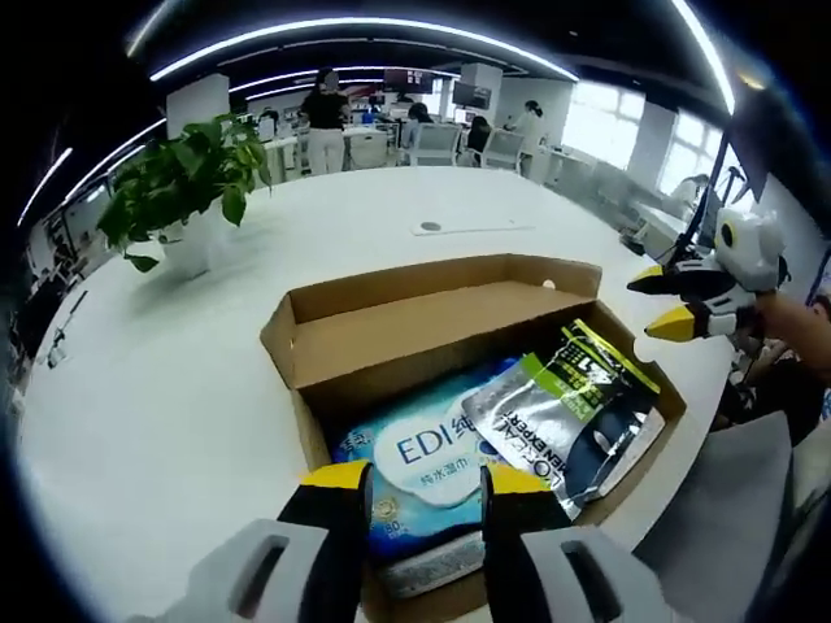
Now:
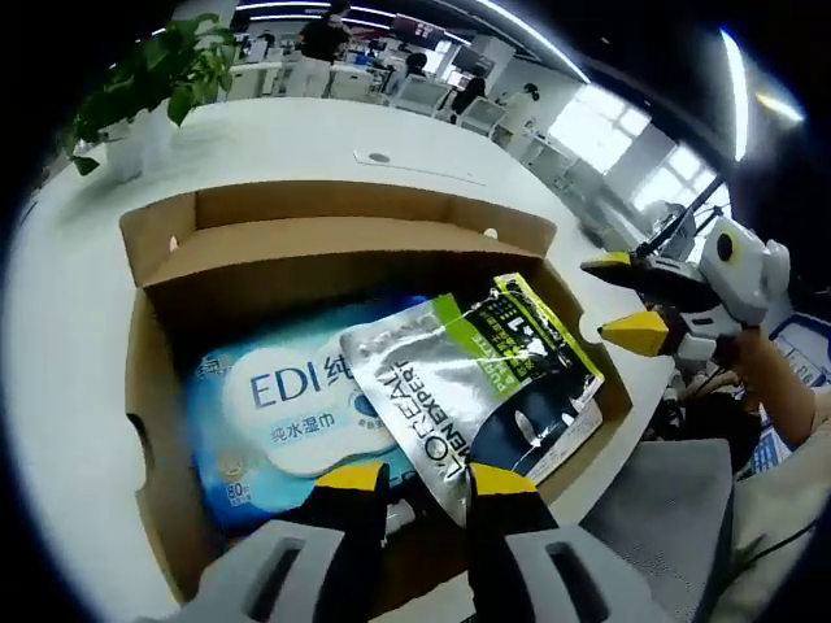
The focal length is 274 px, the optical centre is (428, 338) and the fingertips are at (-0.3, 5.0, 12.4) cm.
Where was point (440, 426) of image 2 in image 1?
[542, 452]
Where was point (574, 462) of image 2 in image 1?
[643, 463]
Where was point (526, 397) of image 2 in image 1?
[600, 419]
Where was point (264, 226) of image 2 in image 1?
[354, 316]
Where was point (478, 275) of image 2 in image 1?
[549, 329]
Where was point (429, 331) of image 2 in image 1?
[522, 385]
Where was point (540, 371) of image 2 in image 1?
[608, 397]
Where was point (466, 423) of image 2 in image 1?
[560, 447]
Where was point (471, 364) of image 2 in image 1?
[557, 403]
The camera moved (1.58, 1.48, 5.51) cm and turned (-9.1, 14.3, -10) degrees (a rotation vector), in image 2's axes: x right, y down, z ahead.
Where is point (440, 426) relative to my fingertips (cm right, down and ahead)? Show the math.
Same point in image 1: (542, 452)
Lens distortion: too large to triangulate
Depth ≈ 13.2 cm
Right of the camera ≈ 0.6 cm
Down from the camera ≈ 4.4 cm
Offset = (right, down, depth) - fingertips = (0.6, 4.4, 13.2) - (-0.3, 5.0, 12.4) = (0.9, -0.6, 0.8) cm
Is that point where the fingertips would close? maybe
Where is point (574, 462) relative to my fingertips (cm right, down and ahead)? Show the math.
Same point in image 1: (643, 463)
Lens distortion: too large to triangulate
Depth ≈ 14.0 cm
Right of the camera ≈ 9.1 cm
Down from the camera ≈ 7.7 cm
Offset = (right, down, depth) - fingertips = (9.1, 7.7, 14.0) - (-0.3, 5.0, 12.4) = (9.4, 2.7, 1.6) cm
Is that point where the fingertips would close? no
